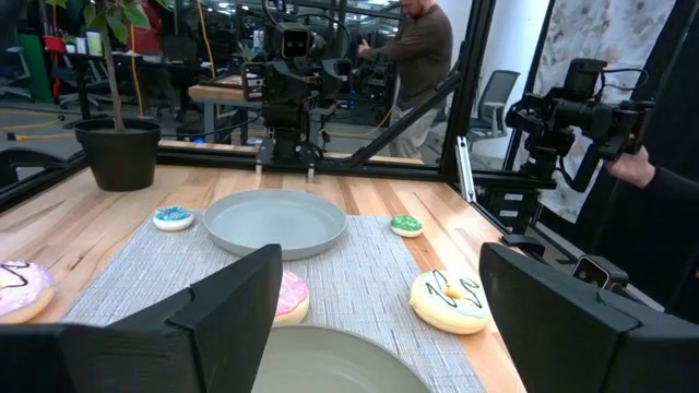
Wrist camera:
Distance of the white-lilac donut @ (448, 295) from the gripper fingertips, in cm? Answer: 27.7 cm
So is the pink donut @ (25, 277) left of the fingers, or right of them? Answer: left
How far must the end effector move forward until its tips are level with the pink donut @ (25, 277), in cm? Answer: 17.1 cm
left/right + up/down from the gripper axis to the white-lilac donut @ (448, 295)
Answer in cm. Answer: right: 8.7 cm and down: 15.8 cm
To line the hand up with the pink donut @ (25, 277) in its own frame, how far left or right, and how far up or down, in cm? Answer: left: 30.0 cm and down: 11.5 cm
